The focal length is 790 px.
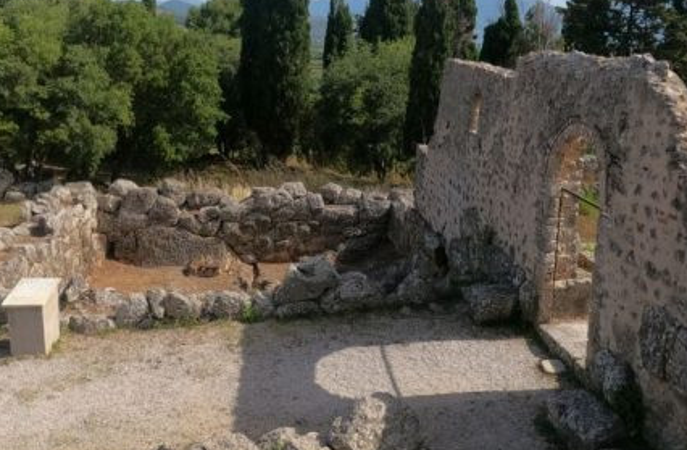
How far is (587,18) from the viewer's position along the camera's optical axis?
29068 millimetres

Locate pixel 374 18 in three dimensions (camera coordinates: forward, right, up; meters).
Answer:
(37.49, 1.52, 9.98)

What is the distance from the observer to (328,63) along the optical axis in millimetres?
35390

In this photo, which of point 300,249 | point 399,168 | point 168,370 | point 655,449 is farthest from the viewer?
point 399,168

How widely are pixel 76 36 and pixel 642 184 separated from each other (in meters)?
20.0

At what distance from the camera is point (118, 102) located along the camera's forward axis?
73.3 feet

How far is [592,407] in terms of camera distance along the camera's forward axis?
8487mm

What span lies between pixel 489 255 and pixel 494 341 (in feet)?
7.85

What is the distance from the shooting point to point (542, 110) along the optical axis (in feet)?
37.5

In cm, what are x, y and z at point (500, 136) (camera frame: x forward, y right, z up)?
(1313, 264, 149)

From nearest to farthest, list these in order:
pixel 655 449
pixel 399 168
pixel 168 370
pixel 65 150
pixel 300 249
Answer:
pixel 655 449 < pixel 168 370 < pixel 300 249 < pixel 65 150 < pixel 399 168

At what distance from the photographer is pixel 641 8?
1117 inches

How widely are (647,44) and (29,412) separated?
25343 millimetres

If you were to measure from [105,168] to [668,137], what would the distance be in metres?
21.0

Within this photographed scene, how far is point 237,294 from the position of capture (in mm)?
12438

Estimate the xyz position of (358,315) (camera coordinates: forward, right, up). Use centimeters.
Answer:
(1238, 24, -138)

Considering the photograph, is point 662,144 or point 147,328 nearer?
point 662,144

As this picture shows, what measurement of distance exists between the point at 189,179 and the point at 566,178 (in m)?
16.4

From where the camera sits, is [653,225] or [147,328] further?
[147,328]

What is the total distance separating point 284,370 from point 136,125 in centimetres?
1617

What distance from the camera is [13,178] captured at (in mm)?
23200

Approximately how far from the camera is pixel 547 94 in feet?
37.0

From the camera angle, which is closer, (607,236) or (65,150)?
(607,236)
